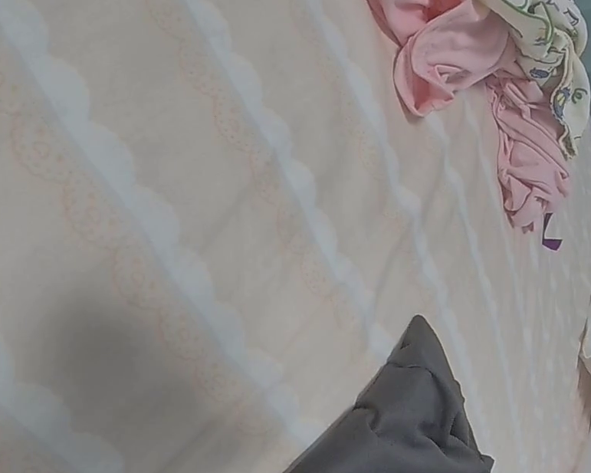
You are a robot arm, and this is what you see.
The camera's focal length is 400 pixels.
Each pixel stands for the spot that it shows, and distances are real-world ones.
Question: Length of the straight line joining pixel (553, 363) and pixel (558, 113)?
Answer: 16.0 inches

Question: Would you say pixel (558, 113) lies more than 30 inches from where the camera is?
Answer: no

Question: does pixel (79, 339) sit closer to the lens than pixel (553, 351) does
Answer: yes

